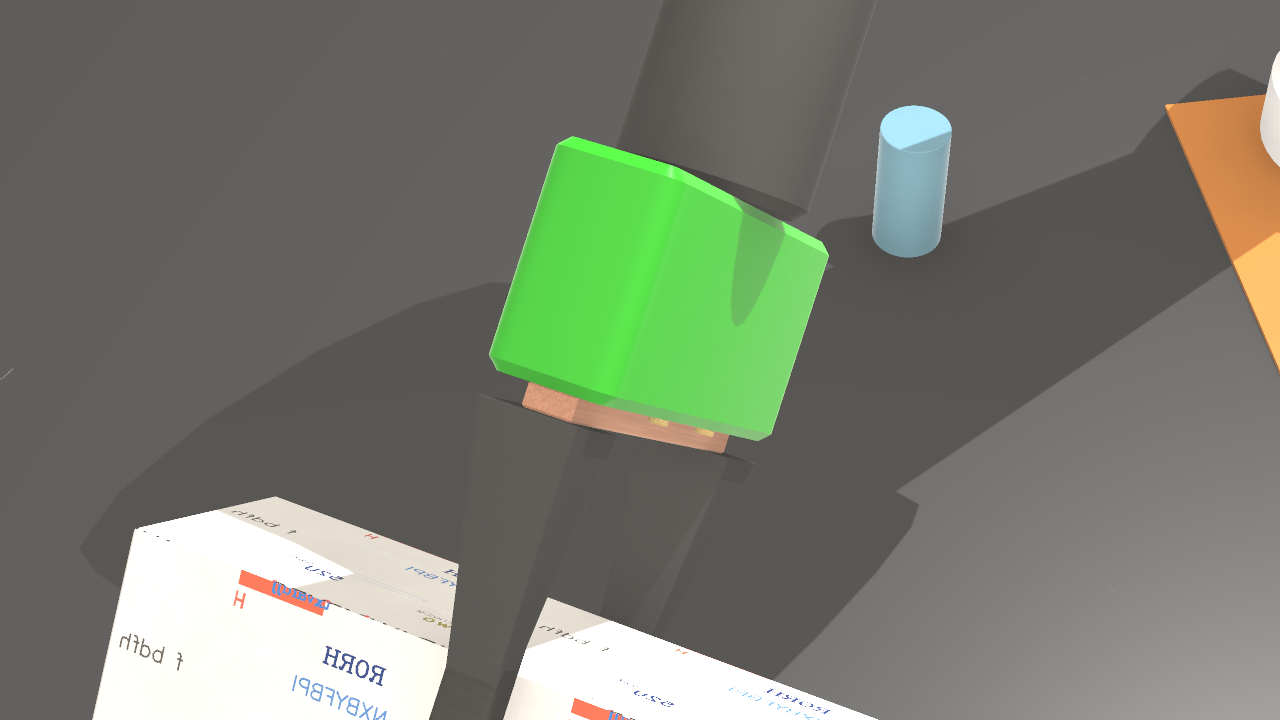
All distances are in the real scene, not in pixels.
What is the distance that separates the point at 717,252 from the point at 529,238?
48mm

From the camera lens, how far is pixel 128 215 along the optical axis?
0.97m

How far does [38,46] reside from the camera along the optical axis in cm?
104.0

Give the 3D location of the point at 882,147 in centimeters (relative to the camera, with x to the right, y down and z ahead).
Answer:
(8.8, -7.7, 92.1)

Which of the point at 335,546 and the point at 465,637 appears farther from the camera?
the point at 335,546

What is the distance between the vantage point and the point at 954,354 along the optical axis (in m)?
0.92

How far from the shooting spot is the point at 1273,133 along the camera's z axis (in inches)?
38.24

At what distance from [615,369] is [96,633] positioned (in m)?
0.34

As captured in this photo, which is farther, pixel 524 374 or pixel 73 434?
pixel 73 434

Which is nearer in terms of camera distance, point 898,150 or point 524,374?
point 524,374

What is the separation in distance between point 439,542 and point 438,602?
243mm

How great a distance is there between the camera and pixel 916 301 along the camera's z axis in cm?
93.4

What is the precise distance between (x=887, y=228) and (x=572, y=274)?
1.323ft

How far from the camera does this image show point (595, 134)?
99.9 centimetres

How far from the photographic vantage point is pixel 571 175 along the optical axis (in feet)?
1.83

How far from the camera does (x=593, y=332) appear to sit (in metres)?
0.55

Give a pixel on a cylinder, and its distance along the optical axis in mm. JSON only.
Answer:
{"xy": [911, 180], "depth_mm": 921}

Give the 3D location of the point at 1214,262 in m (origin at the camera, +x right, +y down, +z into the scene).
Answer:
(0.214, -0.036, 0.947)
